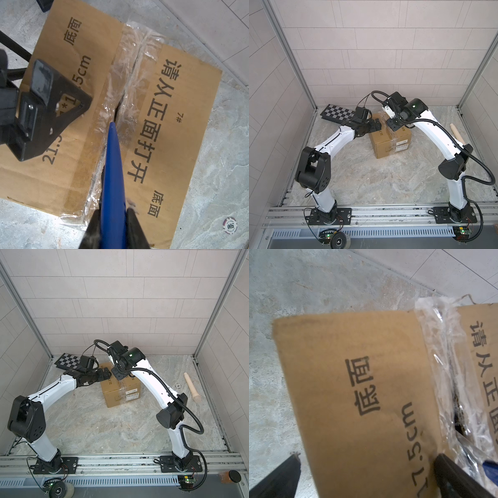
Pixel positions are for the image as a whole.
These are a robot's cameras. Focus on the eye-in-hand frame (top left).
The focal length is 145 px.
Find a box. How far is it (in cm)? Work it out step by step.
Location: (168, 129)
Endpoints: (73, 223), (146, 27)
Span in the image = sqrt((146 - 73)**2 + (223 - 27)**2) = 209 px
Physical span ~ 22.2 cm
Depth = focal length * physical span / span in the image = 145 * 22.2 / 209 = 15.4 cm
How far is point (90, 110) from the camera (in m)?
0.162
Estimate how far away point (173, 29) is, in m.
0.371
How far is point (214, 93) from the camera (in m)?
0.175
